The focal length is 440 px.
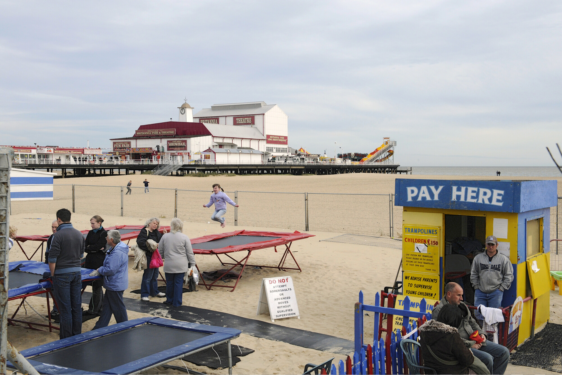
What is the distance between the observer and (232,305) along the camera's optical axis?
8.36 metres

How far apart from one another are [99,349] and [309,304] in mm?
4372

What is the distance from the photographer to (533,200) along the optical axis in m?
6.39

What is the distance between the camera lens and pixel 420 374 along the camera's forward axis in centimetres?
441

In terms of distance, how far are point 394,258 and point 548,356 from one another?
6.44 m

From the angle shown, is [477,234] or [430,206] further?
[477,234]

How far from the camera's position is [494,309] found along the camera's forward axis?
5629mm

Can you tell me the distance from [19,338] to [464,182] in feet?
23.1

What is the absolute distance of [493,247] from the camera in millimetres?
5969

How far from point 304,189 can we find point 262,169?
33492 millimetres

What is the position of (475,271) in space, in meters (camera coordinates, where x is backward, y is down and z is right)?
(-6.15, 1.18, 2.73)

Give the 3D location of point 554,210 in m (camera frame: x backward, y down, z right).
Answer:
(-21.08, 1.12, 13.18)

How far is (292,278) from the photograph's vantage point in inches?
404

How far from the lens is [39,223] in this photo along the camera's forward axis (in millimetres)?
18266

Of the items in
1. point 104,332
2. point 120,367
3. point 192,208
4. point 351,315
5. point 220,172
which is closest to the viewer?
point 120,367

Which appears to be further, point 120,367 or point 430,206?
point 430,206

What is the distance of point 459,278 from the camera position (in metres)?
7.48

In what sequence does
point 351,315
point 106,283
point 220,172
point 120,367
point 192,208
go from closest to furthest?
point 120,367
point 106,283
point 351,315
point 192,208
point 220,172

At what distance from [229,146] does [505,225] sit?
70368mm

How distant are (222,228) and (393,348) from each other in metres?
12.5

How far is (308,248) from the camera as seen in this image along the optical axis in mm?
13953

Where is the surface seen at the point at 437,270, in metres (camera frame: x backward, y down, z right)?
(-6.76, 1.27, 2.42)

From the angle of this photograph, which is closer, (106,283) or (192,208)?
(106,283)
